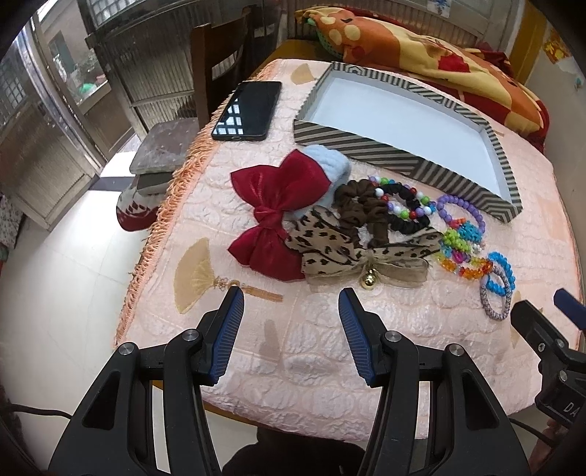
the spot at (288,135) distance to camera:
26.4cm
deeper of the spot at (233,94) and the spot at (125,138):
The spot at (125,138)
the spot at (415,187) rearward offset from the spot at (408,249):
5.2cm
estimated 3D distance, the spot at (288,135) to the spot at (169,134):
64.1cm
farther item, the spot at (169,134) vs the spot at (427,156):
The spot at (169,134)
